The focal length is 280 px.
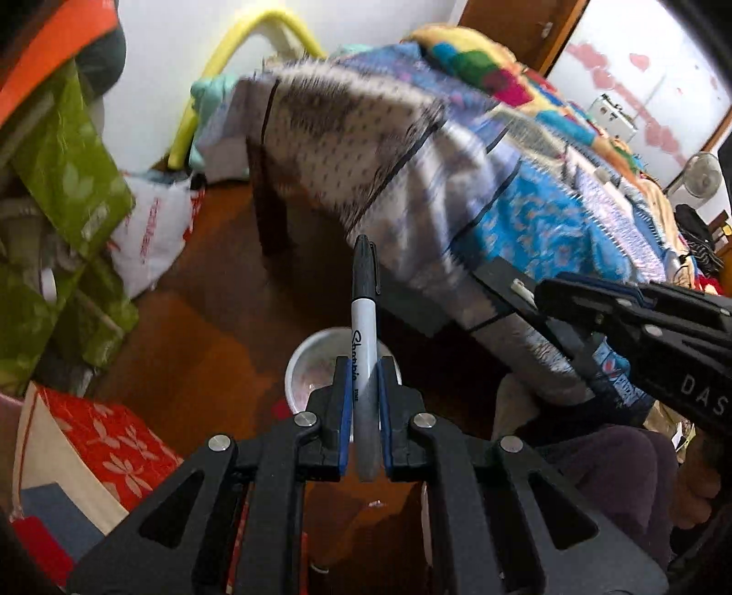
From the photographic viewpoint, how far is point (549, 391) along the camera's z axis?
369 millimetres

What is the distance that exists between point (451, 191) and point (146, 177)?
868mm

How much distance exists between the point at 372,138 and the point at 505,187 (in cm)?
16.6

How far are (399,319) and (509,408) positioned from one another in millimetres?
359

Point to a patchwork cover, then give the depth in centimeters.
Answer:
(525, 192), 28.8 centimeters

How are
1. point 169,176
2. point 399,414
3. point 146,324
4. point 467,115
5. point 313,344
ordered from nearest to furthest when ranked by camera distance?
point 399,414
point 467,115
point 313,344
point 146,324
point 169,176

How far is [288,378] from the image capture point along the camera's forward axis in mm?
395

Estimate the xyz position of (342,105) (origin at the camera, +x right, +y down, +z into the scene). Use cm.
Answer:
(-2.6, -21.2, 26.2)

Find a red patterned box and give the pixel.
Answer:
[105, 439]

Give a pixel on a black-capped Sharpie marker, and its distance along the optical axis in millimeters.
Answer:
(364, 315), 128 millimeters

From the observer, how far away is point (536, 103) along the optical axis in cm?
53.3

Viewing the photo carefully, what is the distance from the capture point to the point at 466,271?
1.079 feet

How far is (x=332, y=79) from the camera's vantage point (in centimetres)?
25.9

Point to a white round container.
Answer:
[311, 366]

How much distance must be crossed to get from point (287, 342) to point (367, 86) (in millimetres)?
516

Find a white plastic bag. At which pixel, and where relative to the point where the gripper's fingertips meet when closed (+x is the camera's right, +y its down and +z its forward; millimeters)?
(151,228), offset (-503, -190, 372)

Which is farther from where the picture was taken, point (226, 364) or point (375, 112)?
point (226, 364)

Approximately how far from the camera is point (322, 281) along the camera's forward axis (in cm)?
68.3

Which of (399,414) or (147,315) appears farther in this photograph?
(147,315)

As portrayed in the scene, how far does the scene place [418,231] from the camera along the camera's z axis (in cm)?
30.7

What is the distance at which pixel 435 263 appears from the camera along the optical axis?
1.065ft

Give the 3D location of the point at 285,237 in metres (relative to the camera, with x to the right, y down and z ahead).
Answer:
(-0.195, -0.139, 0.650)
